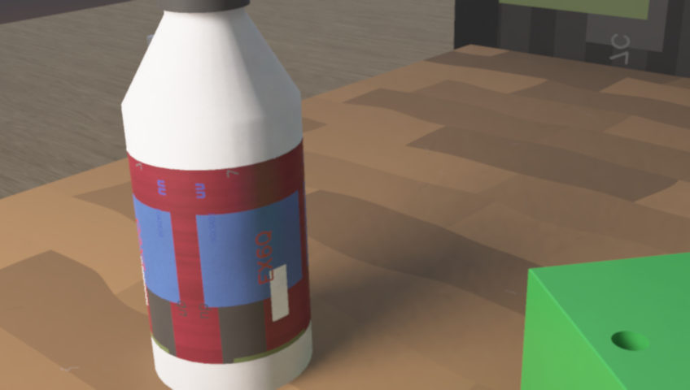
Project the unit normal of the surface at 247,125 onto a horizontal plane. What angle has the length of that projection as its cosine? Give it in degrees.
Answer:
0
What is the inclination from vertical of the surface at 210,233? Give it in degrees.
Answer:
0
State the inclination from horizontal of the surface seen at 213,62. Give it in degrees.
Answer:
60
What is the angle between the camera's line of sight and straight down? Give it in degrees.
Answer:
67
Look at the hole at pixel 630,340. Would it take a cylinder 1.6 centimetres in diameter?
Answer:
No.
